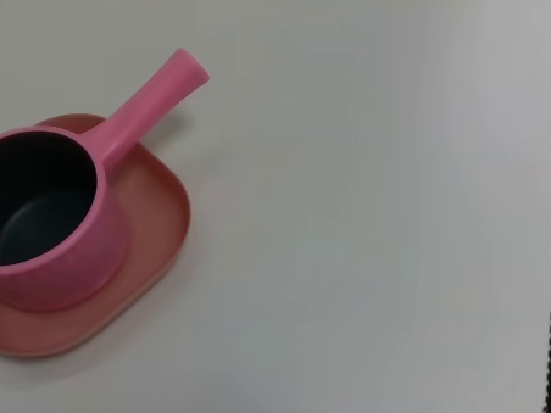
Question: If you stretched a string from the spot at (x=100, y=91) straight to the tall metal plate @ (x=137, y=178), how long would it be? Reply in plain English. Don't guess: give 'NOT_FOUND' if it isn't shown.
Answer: NOT_FOUND

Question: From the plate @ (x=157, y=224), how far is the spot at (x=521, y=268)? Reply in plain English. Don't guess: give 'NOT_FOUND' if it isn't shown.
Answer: The real-world distance between the plate @ (x=157, y=224) and the spot at (x=521, y=268) is approximately 7.8 inches.

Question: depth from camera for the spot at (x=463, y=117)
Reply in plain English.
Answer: The z-distance from the camera to the spot at (x=463, y=117) is 17.5 inches.

